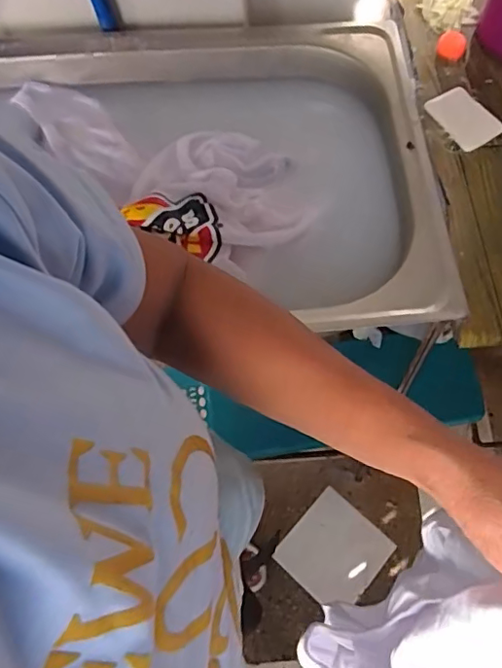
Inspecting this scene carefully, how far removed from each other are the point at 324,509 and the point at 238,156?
83.9 centimetres

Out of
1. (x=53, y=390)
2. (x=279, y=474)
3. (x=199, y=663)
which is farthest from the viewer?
(x=279, y=474)

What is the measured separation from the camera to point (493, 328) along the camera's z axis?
0.464 metres

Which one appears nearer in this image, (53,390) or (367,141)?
(53,390)

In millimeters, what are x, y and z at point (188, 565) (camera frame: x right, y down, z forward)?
(-24, 96, 229)

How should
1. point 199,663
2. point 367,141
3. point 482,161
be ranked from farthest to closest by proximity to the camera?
point 367,141 > point 482,161 > point 199,663

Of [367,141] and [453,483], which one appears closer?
[453,483]

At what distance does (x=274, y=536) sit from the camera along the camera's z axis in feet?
3.914

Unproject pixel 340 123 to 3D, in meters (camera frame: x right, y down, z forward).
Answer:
(0.114, -0.253, 0.642)

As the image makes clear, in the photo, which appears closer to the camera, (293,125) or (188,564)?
(188,564)

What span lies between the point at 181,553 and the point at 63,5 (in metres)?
0.638

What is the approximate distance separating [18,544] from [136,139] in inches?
22.39

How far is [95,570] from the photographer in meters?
0.180

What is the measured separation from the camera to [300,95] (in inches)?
25.77

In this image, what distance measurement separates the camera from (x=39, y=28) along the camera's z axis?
0.659 metres

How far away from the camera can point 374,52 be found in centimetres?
61.6

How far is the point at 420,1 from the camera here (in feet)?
2.096

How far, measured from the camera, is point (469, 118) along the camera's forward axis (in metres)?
0.558

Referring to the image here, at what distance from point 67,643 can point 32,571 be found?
0.102ft

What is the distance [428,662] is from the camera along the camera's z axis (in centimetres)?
30.6

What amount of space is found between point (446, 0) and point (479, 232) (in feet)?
1.106

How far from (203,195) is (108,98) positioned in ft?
0.656

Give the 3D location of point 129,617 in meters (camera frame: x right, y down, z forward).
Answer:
(-0.039, 0.096, 0.189)
